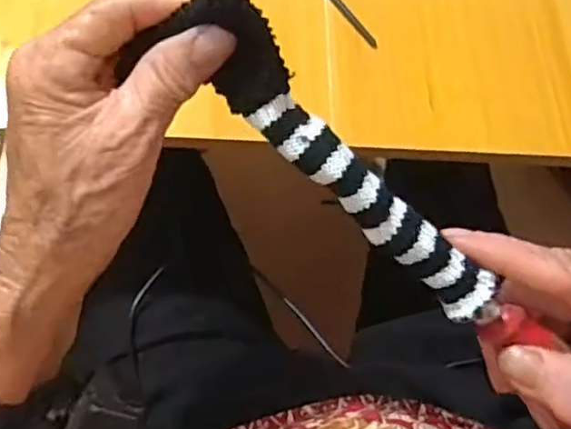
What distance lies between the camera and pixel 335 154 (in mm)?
255

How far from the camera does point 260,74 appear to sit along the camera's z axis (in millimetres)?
242

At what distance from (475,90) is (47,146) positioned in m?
0.299

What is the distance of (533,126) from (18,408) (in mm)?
339

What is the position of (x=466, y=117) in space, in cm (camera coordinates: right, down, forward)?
(11.2, -6.2, 42.9)

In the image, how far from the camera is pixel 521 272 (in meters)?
0.271

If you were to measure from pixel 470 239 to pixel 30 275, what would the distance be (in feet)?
0.563

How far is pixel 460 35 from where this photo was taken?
0.454 meters

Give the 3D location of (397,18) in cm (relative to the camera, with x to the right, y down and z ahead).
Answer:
(7.5, -13.3, 44.9)

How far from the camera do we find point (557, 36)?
460 millimetres

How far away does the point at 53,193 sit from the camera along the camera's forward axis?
0.752 feet

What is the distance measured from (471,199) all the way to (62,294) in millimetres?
601

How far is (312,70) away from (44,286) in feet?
0.807

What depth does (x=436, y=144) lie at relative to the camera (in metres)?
0.419

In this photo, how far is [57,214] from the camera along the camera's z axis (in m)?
0.231

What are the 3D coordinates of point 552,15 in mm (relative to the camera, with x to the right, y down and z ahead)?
(181, -137, 464)

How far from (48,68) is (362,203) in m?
0.127

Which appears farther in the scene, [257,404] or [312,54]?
[257,404]

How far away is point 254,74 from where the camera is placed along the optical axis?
0.793 ft
